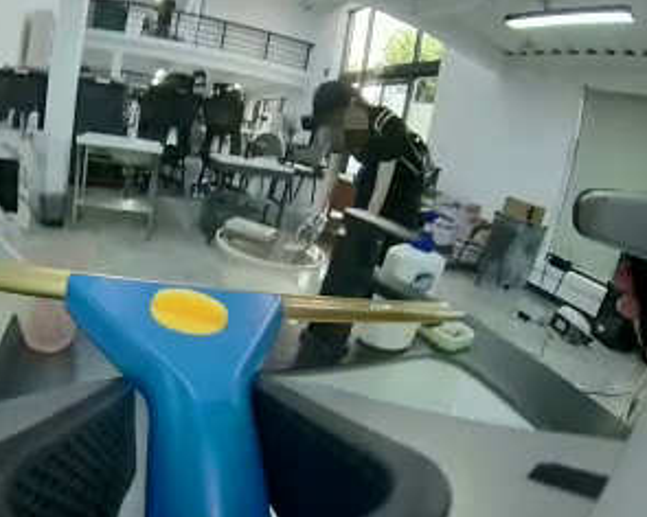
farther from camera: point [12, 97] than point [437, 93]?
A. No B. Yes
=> A. No
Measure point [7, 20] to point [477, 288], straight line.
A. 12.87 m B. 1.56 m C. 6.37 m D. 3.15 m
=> C. 6.37 m
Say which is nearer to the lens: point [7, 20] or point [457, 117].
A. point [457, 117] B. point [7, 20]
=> B. point [7, 20]
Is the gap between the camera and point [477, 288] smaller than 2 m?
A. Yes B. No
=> B. No
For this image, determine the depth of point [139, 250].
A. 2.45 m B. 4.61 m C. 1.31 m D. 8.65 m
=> A. 2.45 m
